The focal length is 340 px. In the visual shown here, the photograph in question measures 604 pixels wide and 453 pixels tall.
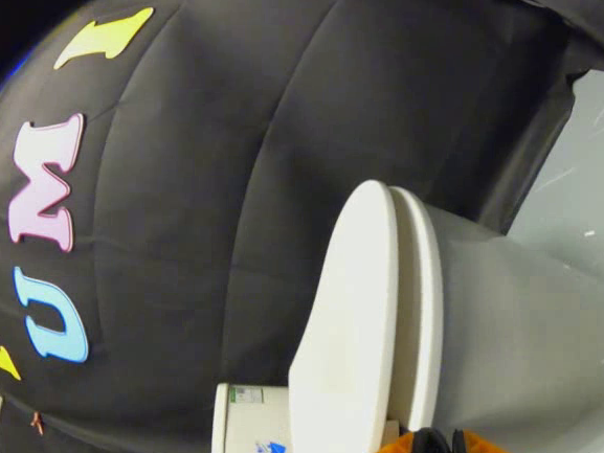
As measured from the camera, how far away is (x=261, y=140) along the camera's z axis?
662mm

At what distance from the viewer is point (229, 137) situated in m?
0.66

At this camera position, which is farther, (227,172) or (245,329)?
(245,329)

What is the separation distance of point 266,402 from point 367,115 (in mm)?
636

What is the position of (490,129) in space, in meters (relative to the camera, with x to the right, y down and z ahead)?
(0.374, -0.262, 0.639)

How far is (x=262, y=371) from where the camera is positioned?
85.6 centimetres

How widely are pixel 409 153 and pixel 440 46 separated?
0.916 ft

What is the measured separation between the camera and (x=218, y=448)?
445 millimetres

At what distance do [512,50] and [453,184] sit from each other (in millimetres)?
396

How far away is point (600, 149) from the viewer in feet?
1.57

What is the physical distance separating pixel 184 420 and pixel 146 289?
0.55 metres

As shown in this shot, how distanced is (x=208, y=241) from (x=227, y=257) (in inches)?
2.36

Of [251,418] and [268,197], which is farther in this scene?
[268,197]

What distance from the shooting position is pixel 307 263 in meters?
0.75

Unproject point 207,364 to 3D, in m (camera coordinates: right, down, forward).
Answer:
(-0.284, 0.394, 0.848)

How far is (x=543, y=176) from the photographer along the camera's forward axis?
0.62 m

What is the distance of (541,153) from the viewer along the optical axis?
0.63m

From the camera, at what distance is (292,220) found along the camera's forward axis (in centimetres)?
71.8

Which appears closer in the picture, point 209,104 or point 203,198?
point 209,104

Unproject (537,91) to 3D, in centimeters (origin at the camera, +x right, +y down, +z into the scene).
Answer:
(47.4, -39.3, 59.9)

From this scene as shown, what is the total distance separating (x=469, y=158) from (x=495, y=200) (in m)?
0.13
